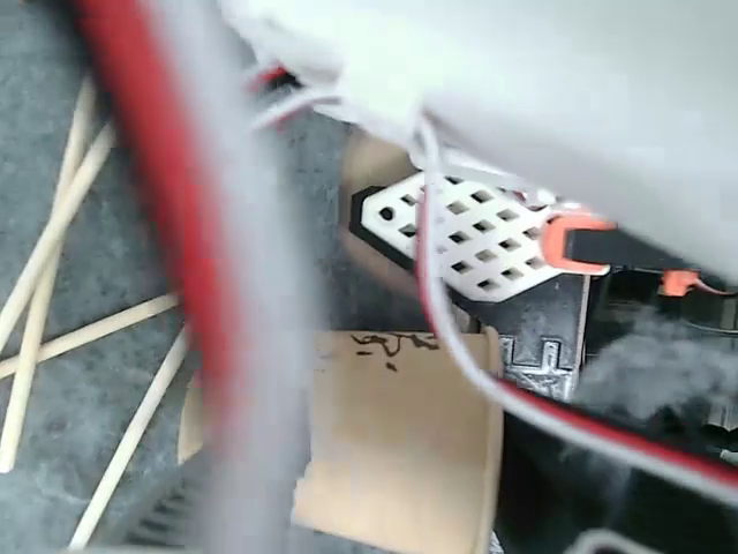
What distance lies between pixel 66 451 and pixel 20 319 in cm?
5.8

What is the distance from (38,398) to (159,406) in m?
0.046

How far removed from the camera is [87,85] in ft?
0.508

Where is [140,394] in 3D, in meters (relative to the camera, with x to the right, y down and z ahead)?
(-0.081, 0.044, 0.195)

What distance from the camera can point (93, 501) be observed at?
0.705ft

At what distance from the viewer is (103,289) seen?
18.0 cm

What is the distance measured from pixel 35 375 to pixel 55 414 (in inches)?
0.69

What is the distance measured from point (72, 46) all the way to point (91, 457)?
0.491 feet

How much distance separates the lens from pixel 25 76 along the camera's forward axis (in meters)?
0.154

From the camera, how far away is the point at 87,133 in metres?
0.160

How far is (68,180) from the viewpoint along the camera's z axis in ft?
0.543

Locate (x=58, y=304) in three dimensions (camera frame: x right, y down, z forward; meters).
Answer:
(-0.104, 0.010, 0.182)

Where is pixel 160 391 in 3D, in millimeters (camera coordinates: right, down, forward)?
(-73, 43, 194)

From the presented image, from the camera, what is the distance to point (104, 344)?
0.188 meters

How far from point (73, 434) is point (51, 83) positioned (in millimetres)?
129

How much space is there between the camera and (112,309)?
0.183m

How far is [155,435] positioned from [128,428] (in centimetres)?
1.0

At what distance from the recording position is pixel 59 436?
0.667 feet
